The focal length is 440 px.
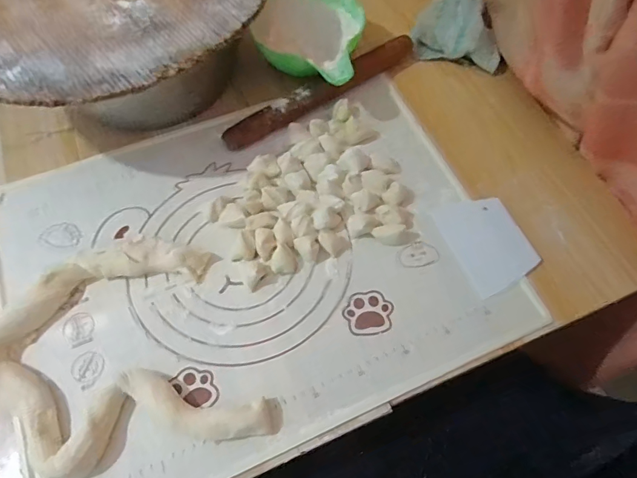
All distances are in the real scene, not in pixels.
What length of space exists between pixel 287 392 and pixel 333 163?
0.268 m

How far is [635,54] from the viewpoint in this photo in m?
0.409

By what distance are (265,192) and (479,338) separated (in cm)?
27.5

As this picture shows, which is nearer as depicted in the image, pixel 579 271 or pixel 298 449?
pixel 298 449

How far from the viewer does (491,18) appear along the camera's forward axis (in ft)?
2.017

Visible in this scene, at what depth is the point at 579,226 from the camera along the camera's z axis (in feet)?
1.552

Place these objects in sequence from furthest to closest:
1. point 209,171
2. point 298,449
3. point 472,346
point 209,171
point 472,346
point 298,449

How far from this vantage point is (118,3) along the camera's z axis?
19.30 inches

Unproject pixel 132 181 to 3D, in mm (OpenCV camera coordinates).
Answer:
(-213, -63, 538)

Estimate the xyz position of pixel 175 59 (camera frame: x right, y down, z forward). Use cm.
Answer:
(-13.1, -16.5, 44.5)

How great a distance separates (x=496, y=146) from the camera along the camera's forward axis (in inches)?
21.04

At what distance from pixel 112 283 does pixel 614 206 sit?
56.5 cm

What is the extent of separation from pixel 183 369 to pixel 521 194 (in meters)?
0.416

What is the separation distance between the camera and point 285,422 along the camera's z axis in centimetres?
38.3

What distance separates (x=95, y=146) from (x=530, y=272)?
20.69 inches

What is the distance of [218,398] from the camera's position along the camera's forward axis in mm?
399

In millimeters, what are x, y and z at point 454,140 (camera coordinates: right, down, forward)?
(171, -120, 545)

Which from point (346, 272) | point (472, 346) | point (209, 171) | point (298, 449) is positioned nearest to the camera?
point (298, 449)

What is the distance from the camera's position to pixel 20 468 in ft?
1.254

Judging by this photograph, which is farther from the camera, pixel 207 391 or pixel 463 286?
pixel 463 286

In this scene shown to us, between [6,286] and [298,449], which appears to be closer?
[298,449]

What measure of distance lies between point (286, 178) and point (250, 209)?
59mm

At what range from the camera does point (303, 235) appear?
47.3cm
